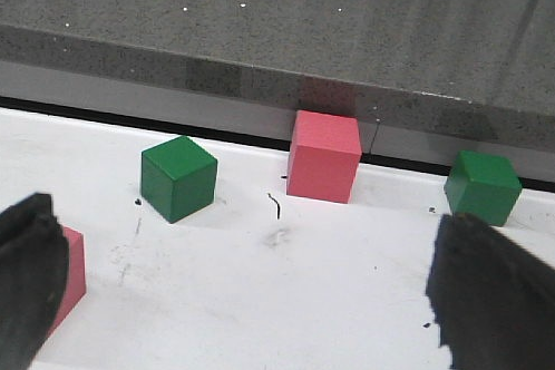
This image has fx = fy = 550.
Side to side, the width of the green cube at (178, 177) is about 75 mm.
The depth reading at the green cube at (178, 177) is 445 mm.
